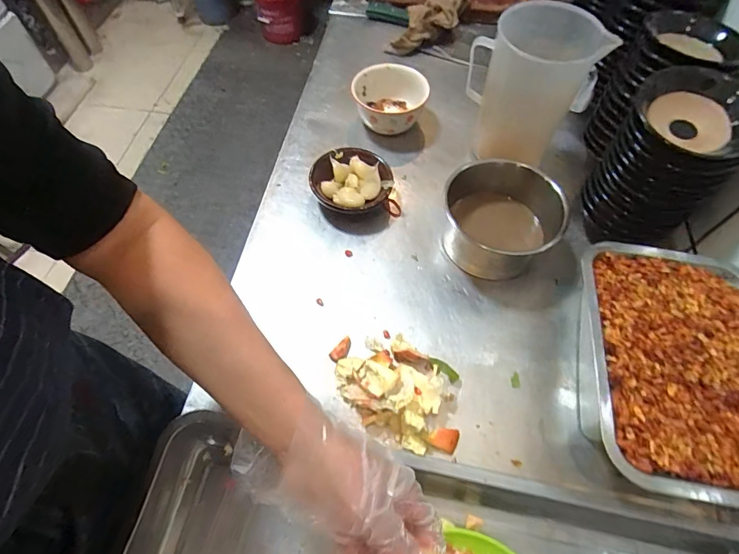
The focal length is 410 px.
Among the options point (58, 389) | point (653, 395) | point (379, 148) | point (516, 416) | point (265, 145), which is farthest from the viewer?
point (265, 145)

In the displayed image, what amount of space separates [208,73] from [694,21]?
6.796ft

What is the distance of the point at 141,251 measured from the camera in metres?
0.300

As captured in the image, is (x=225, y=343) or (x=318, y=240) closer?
(x=225, y=343)

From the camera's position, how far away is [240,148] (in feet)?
6.149

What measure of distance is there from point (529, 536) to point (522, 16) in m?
0.628

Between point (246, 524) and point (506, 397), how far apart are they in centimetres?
30.6

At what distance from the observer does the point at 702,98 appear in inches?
17.65

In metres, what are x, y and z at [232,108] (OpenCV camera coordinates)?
(-0.659, -0.806, 1.973)

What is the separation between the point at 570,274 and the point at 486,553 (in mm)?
352

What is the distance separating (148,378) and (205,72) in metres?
1.951

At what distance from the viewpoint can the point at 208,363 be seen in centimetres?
30.4

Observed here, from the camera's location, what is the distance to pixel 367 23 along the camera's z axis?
0.871 m

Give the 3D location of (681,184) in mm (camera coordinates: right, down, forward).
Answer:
(351, -104, 463)

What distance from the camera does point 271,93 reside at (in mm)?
2010

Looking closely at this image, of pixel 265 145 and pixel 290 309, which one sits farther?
pixel 265 145

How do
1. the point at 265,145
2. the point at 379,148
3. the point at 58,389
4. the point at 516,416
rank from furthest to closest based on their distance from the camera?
the point at 265,145 → the point at 379,148 → the point at 516,416 → the point at 58,389

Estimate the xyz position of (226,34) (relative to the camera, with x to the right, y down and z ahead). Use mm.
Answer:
(-741, -1255, 2132)

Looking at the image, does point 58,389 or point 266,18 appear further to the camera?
point 266,18

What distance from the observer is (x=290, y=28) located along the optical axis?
6.744 feet

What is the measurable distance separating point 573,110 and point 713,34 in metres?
0.211

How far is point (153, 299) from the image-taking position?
301 mm

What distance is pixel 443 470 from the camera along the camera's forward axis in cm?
39.4
